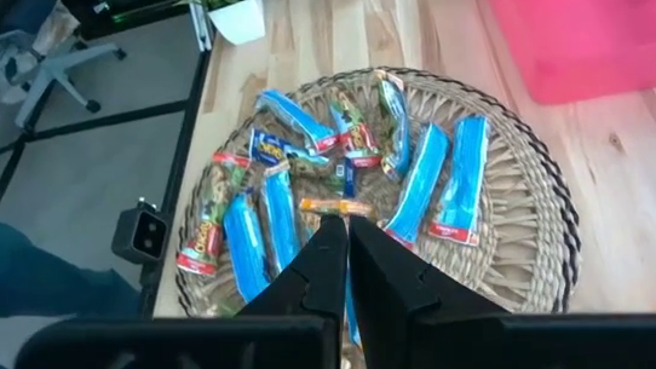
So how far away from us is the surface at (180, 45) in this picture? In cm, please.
Along the camera's viewing axis, the surface at (180, 45) is 199.2cm out.
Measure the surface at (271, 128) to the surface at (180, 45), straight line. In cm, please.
The surface at (271, 128) and the surface at (180, 45) are 181.9cm apart.
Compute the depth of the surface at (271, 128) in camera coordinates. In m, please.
In this image, the depth of the surface at (271, 128) is roughly 0.449m.
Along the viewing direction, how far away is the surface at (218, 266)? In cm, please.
The depth of the surface at (218, 266) is 38.8cm.
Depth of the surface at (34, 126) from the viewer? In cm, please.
The depth of the surface at (34, 126) is 197.7cm.
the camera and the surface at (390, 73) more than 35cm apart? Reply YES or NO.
YES
